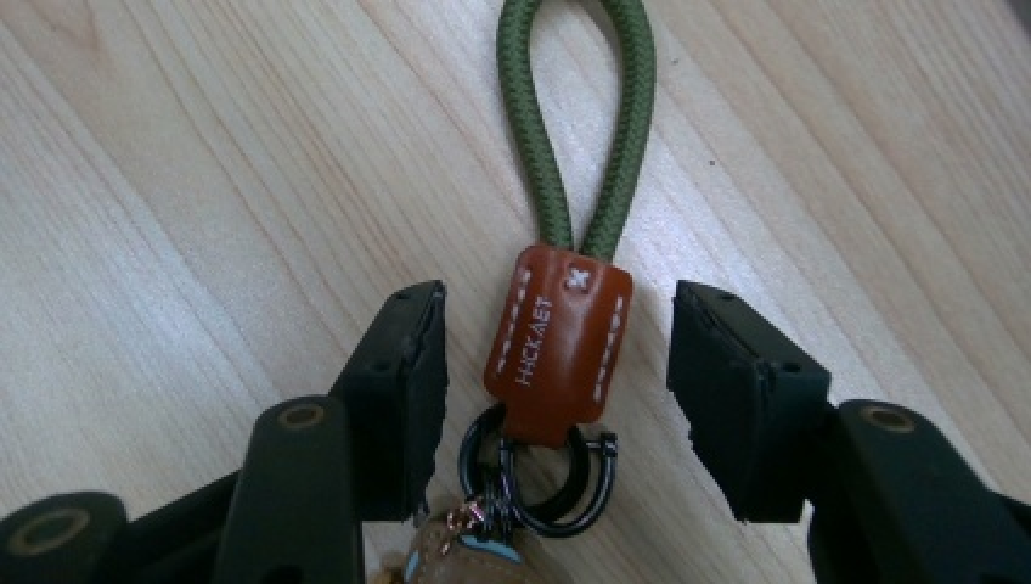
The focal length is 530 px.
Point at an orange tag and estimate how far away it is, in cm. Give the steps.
Position in the image: (567, 305)
Opposite edges: (529, 441), (583, 256)
Size in the image = √((583 − 529)² + (441 − 256)²) = 193 px
True size ≈ 3.8 cm
Depth = focal length × true size / size in the image = 530 × 3.8 / 193 = 10.4 cm
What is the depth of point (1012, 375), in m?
0.115
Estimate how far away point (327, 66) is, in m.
0.118
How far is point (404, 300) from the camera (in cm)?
9.0
